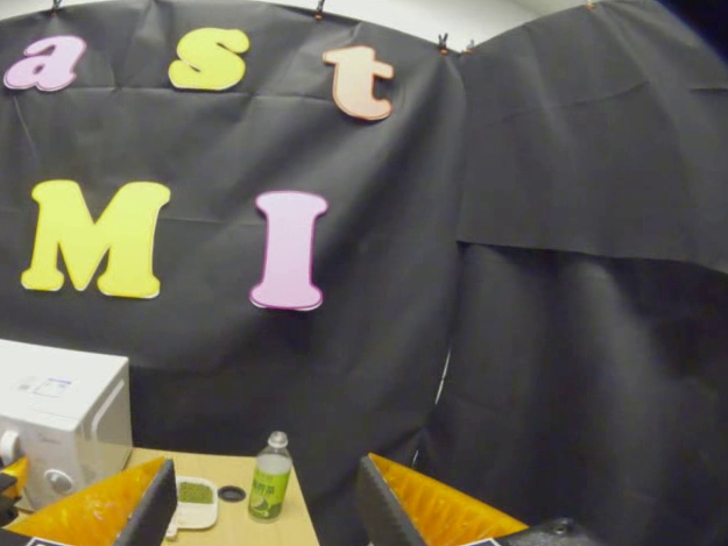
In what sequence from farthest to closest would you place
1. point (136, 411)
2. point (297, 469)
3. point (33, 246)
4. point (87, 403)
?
1. point (297, 469)
2. point (136, 411)
3. point (33, 246)
4. point (87, 403)

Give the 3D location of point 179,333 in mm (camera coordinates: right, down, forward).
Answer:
(-418, 154, 767)

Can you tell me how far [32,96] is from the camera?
56.8cm

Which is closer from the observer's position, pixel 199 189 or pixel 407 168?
pixel 199 189

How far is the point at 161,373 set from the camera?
0.75 meters

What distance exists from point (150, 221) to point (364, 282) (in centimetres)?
53.6

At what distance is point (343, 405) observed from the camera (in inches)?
35.52

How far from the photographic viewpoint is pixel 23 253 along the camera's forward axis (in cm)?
60.1

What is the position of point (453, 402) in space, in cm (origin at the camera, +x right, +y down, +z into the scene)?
(25.3, 36.6, 91.1)

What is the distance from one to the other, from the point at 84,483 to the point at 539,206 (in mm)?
986

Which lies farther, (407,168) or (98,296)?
(407,168)

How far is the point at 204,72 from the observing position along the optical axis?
766 millimetres

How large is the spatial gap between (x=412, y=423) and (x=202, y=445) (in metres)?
0.58

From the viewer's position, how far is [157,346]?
2.455ft

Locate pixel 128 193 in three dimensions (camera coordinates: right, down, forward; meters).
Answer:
(-0.530, -0.232, 0.732)

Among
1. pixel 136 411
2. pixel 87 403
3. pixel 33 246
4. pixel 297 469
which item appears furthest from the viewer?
pixel 297 469

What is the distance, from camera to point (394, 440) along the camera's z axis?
95.8 cm

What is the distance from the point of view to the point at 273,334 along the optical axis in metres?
0.84

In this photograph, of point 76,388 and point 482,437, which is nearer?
point 76,388

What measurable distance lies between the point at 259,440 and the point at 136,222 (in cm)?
69.6

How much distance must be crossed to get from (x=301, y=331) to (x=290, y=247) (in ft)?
0.74

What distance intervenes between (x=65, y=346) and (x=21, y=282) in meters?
0.22

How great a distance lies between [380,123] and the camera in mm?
916
